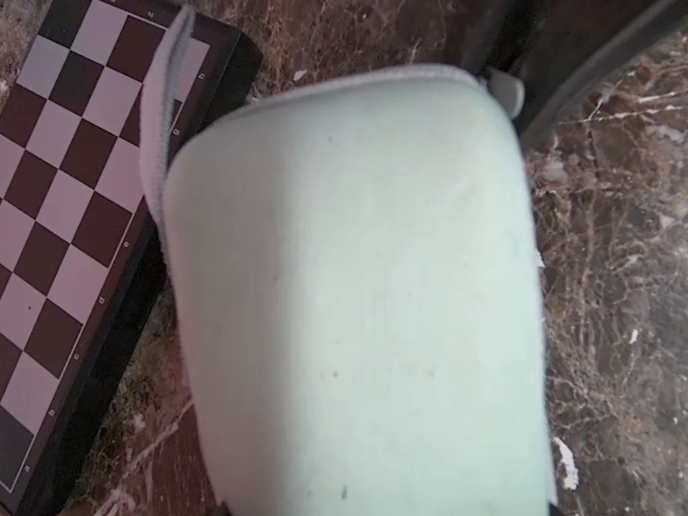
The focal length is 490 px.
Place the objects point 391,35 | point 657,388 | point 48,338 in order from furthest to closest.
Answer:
point 48,338 → point 391,35 → point 657,388

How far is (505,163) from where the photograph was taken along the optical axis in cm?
7.7

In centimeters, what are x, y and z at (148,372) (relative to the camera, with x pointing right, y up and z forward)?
(-11.4, -6.3, 29.8)

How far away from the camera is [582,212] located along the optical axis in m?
0.222

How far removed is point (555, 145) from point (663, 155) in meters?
0.047

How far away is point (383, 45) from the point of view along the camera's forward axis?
269 millimetres

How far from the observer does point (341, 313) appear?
3.02 inches

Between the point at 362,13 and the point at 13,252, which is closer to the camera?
the point at 362,13

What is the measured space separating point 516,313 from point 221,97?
24.3cm

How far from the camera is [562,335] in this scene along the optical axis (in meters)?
0.219

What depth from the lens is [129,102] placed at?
11.40 inches

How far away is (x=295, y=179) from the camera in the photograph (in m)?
0.080

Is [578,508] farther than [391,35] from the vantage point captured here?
No

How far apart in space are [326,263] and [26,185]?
0.304m

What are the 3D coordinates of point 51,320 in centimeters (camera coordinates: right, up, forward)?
(-16.5, -3.3, 29.0)

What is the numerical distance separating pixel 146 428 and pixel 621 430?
0.252 metres

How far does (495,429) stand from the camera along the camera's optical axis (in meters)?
0.074

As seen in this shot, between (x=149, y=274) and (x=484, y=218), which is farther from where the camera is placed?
(x=149, y=274)

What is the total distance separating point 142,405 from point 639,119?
0.302 metres

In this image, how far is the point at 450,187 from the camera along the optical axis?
0.248ft

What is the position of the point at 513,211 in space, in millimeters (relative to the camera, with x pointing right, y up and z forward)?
(27, 7, 76)

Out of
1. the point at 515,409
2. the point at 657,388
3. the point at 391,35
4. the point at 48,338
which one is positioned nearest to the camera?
the point at 515,409

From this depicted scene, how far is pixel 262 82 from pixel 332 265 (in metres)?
0.244
